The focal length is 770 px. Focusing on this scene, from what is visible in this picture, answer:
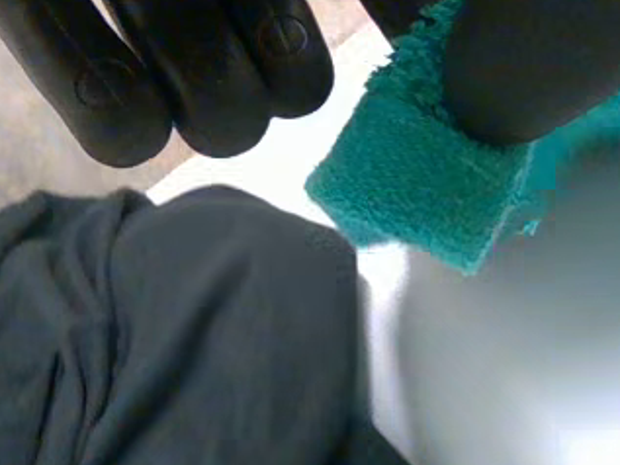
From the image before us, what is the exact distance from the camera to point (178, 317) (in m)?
0.335

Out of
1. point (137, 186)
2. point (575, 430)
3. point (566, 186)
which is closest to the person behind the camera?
point (575, 430)

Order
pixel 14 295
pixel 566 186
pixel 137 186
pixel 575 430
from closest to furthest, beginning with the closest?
pixel 575 430 → pixel 566 186 → pixel 14 295 → pixel 137 186

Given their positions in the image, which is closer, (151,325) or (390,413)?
(390,413)

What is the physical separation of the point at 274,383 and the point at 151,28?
188 millimetres

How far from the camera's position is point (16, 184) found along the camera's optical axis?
605 mm

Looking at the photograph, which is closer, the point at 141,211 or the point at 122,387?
the point at 122,387

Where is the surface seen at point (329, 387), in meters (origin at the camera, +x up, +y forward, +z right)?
(-0.054, 0.275, 0.007)

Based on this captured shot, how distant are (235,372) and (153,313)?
0.242 ft

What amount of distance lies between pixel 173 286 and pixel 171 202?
0.112 metres

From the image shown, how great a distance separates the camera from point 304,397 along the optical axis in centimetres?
27.5

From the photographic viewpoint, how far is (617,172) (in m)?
0.317

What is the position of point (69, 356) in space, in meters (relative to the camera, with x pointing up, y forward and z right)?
(-0.060, 0.380, -0.117)

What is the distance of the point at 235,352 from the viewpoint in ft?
1.016

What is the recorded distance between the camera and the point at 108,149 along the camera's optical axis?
0.122 metres

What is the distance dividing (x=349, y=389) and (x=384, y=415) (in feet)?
0.086

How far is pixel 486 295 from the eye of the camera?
0.308 meters

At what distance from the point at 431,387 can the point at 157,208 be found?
0.229 metres

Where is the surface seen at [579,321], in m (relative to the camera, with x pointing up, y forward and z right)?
(-0.032, 0.280, 0.097)

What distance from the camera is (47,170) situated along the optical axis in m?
0.609

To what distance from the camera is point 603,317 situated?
277mm

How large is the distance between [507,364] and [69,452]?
0.633ft

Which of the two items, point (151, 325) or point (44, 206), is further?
point (44, 206)
